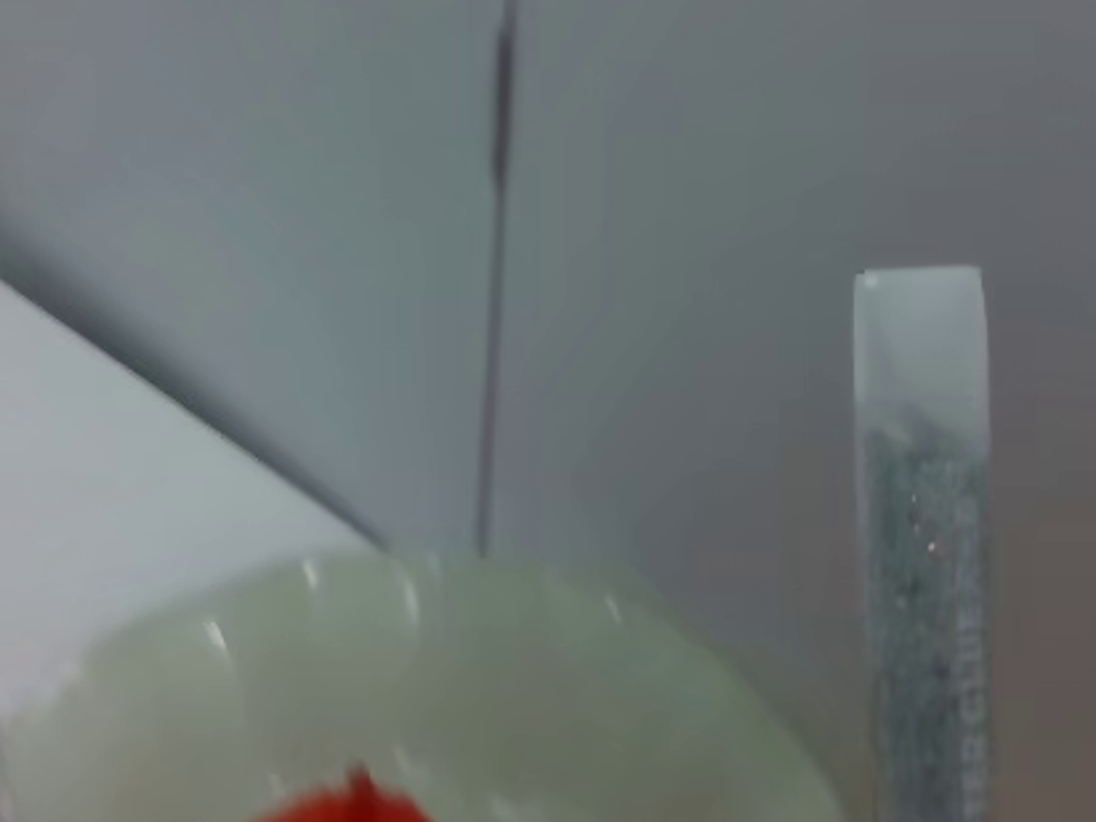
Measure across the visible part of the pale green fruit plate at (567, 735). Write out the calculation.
Real size ≈ 20.1 cm
Opposite edges: (25, 712), (770, 712)
Size in the image = 770 − 25 = 745 px
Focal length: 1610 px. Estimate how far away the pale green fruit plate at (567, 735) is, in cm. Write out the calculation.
Depth = focal length × real size / size in the image = 1610 × 20.1 / 745 = 43.4 cm
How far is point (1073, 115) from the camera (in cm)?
35.8
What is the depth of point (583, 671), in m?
0.478
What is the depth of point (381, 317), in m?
0.569
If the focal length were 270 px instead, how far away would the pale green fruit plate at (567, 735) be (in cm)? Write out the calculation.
Depth = focal length × real size / size in the image = 270 × 20.1 / 745 = 7.3 cm
